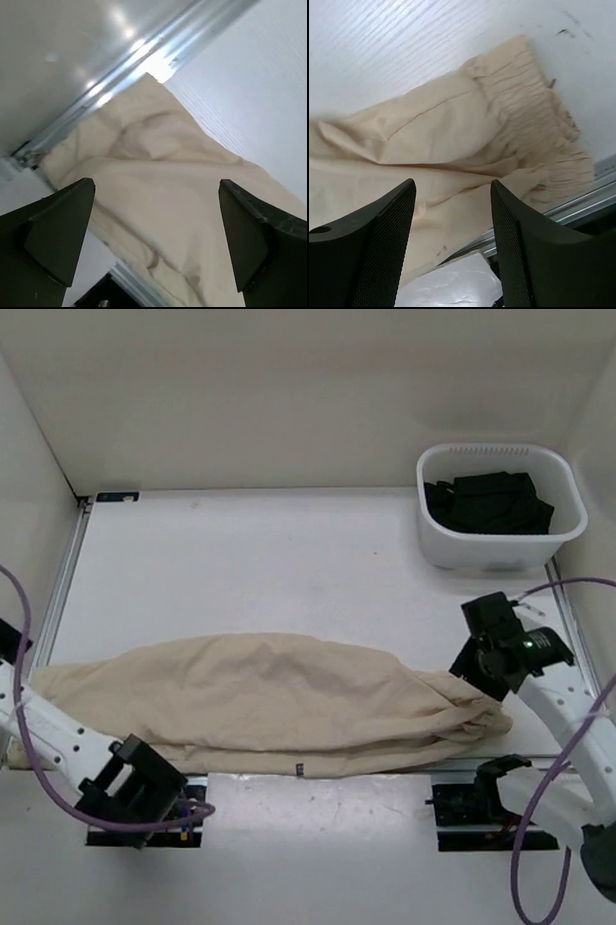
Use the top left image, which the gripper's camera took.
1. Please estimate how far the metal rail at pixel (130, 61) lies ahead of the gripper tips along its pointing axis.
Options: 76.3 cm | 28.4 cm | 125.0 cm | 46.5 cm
28.4 cm
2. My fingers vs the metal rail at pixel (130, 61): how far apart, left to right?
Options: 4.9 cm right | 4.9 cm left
4.9 cm left
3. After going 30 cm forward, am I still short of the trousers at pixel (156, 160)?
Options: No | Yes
No
